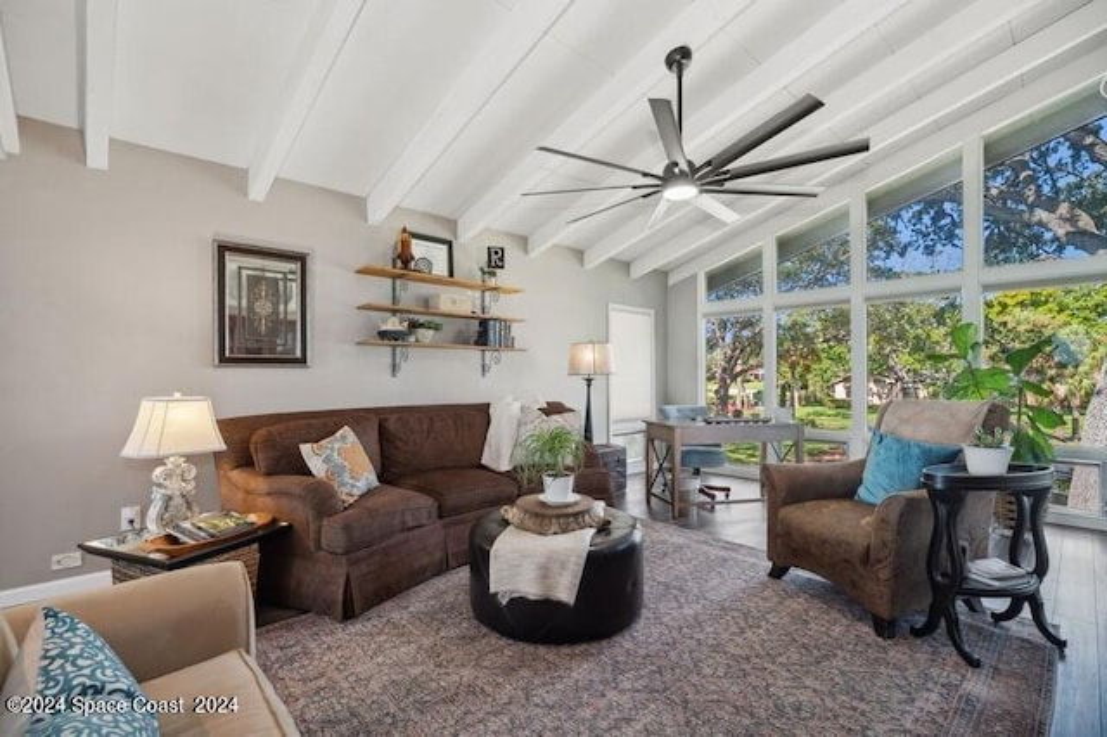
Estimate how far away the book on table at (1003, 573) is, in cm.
229.5
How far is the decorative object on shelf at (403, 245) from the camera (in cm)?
408.6
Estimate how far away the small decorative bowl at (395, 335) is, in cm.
404.7
